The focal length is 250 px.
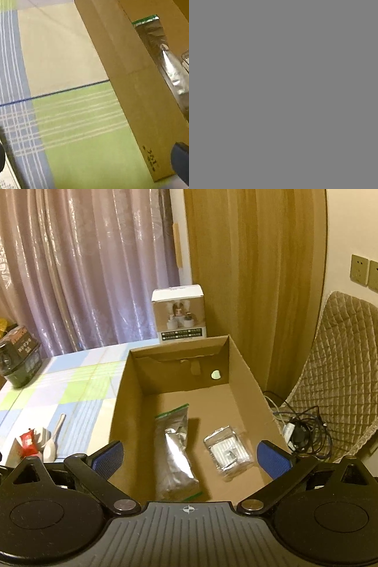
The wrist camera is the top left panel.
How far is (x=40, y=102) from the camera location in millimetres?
347

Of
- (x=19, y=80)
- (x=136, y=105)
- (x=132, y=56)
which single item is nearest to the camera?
(x=132, y=56)

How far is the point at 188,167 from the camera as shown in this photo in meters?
0.118

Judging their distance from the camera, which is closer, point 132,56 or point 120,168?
point 132,56

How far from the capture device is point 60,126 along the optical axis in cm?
33.6

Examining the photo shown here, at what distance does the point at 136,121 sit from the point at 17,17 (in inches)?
10.33

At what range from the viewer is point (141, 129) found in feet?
1.036

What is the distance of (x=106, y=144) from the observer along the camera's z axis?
1.096 feet

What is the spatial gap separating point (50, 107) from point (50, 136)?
4.3 cm

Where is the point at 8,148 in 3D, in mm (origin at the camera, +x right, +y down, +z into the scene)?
(-111, 70, 310)

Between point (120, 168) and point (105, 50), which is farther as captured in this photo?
point (105, 50)

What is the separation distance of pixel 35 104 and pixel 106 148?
11.4 cm

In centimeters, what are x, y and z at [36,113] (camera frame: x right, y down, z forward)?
(-7.8, 2.6, 33.9)

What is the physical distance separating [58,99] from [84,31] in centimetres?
13.3

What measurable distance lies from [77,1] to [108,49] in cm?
13.2

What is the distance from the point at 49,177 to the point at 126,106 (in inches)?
5.47

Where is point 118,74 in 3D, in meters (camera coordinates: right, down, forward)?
(0.033, -0.027, 0.338)

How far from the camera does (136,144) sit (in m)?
0.340

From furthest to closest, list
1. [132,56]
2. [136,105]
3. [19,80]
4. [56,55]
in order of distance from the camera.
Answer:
1. [56,55]
2. [19,80]
3. [136,105]
4. [132,56]

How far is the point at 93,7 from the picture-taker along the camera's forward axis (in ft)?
1.175

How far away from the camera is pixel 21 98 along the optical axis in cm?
34.5

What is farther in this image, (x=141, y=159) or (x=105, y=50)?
(x=105, y=50)

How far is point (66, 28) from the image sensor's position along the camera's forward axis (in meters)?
0.412
